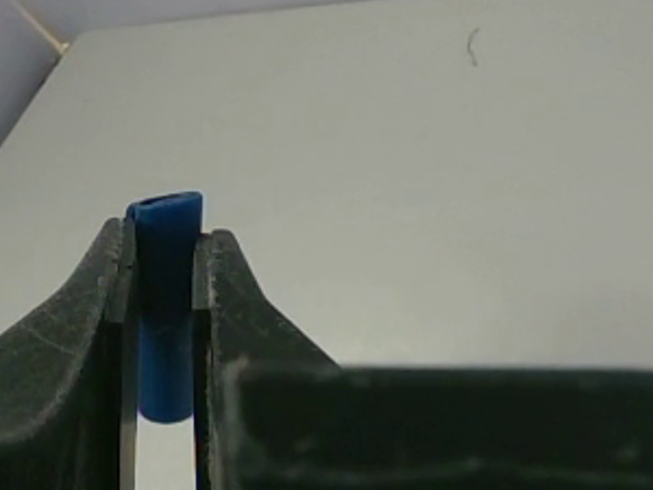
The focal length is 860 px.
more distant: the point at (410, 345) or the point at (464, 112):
The point at (464, 112).
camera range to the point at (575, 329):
44.2 cm.
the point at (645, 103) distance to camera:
49.6 cm.
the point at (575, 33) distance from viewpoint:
55.0 cm.
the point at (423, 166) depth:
54.8 cm.
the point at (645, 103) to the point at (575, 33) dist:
7.8 cm.
